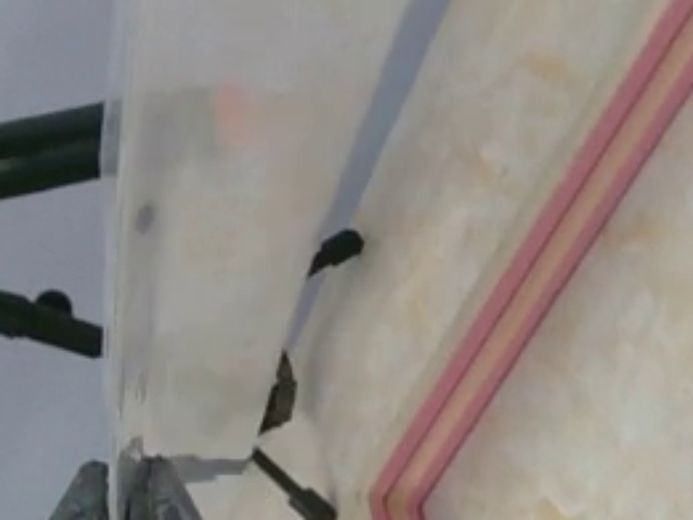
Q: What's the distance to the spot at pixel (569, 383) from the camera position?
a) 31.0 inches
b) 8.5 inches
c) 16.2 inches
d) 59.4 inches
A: c) 16.2 inches
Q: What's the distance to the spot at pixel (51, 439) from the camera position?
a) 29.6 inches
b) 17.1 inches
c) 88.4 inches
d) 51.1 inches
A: a) 29.6 inches
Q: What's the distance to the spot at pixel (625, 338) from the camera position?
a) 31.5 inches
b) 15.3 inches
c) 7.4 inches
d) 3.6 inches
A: b) 15.3 inches
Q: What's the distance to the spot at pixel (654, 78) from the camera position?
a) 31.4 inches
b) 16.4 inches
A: b) 16.4 inches
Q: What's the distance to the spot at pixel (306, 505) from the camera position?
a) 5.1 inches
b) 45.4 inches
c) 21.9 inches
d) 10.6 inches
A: c) 21.9 inches
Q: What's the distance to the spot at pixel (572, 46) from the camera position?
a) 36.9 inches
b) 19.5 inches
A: b) 19.5 inches
